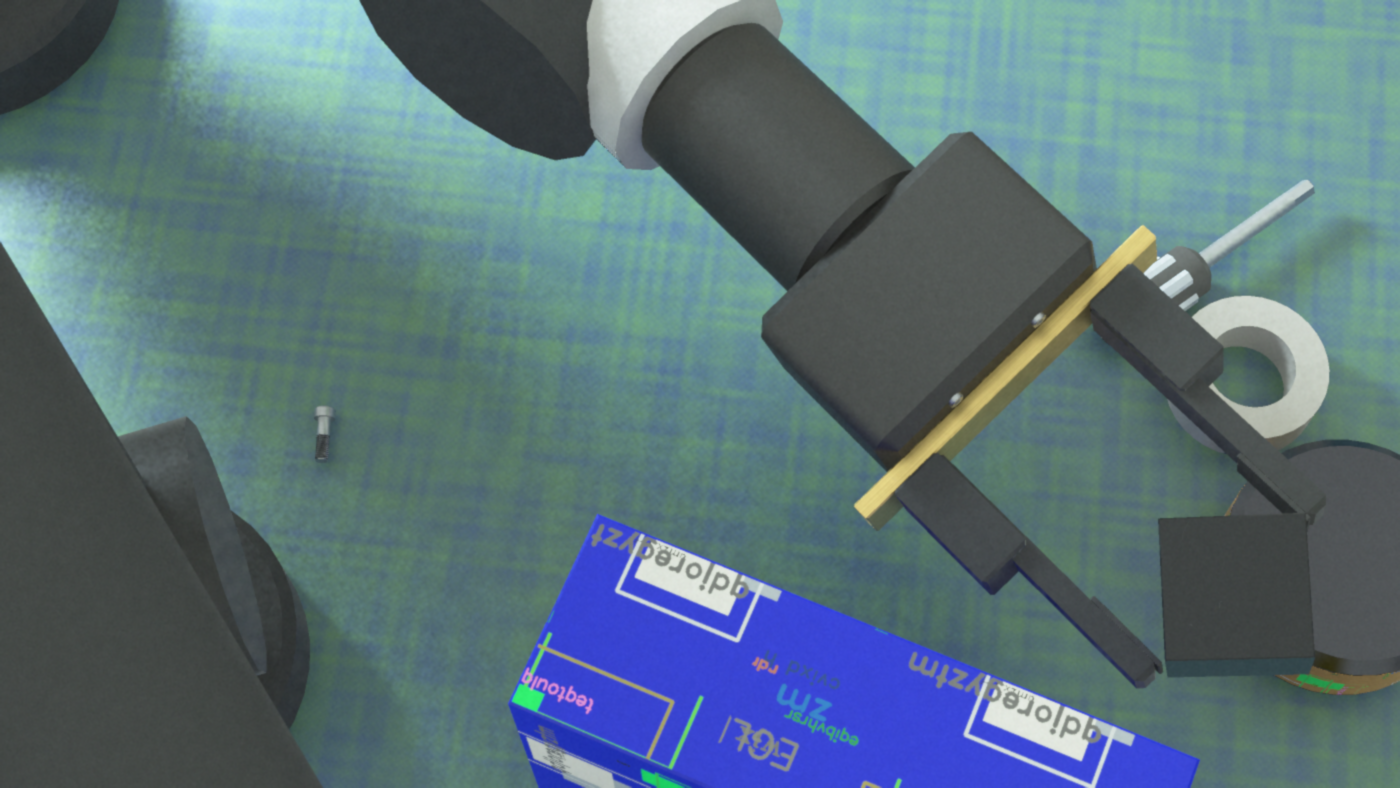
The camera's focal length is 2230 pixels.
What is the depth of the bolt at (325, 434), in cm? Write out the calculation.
Actual span ~ 2.1 cm
Edge pixels: (325, 406), (325, 462)
Span in the image = 462 - 406 = 56 px
Depth = focal length * actual span / span in the image = 2230 * 2.1 / 56 = 83.6 cm
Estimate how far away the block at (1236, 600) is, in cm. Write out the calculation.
Actual span ~ 4.8 cm
Edge pixels: (1233, 515), (1240, 675)
Span in the image = sqrt((1240 - 1233)**2 + (675 - 515)**2) = 160 px
Depth = focal length * actual span / span in the image = 2230 * 4.8 / 160 = 66.9 cm
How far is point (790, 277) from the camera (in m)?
0.685
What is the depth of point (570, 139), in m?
0.731
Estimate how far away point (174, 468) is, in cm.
67.2
